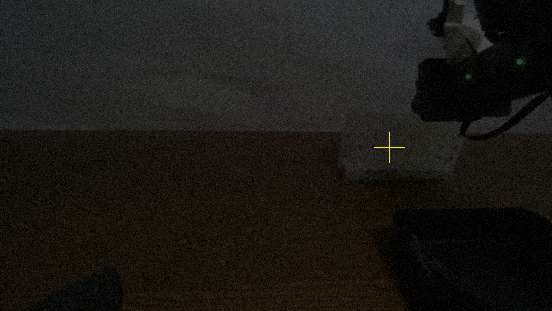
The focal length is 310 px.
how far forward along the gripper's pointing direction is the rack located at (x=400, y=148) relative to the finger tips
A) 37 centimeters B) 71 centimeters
A
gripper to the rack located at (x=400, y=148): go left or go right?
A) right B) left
A
